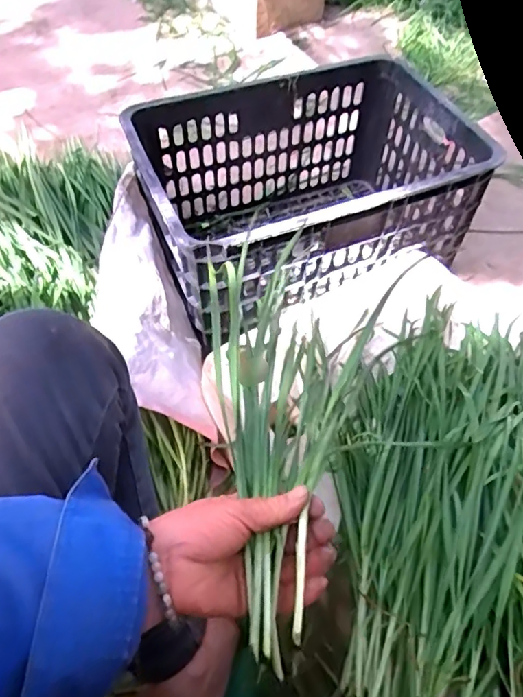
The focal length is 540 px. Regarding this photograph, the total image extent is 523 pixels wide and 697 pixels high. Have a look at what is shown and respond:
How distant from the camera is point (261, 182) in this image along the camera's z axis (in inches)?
39.97

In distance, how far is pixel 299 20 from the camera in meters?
1.490

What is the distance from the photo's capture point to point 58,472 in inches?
15.29

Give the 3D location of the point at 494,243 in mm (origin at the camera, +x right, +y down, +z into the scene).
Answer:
(436, -197, 1009)

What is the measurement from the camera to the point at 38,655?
0.891ft

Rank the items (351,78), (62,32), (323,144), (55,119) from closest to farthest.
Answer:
1. (351,78)
2. (323,144)
3. (55,119)
4. (62,32)

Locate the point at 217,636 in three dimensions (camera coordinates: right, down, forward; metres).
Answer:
(-0.047, 0.310, 0.580)

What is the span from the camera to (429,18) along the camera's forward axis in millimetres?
1443

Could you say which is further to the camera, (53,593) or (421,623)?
(421,623)

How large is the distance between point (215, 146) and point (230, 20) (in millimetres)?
794

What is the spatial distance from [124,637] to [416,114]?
2.868 feet

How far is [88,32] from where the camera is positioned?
1462 mm

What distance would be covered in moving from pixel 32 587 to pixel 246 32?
1.506 meters

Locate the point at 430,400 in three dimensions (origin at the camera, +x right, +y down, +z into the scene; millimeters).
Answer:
(183, 56, 582)

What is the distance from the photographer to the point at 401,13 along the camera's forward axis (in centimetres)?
152.8

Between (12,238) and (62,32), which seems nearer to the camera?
(12,238)

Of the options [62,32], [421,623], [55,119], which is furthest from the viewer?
[62,32]

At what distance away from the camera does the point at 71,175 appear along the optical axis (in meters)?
0.903

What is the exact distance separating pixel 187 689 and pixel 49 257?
589mm

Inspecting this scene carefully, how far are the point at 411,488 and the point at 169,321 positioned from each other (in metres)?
0.385

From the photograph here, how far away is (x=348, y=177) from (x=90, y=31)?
913mm

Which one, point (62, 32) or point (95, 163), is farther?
point (62, 32)

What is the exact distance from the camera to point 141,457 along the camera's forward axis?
0.458 meters
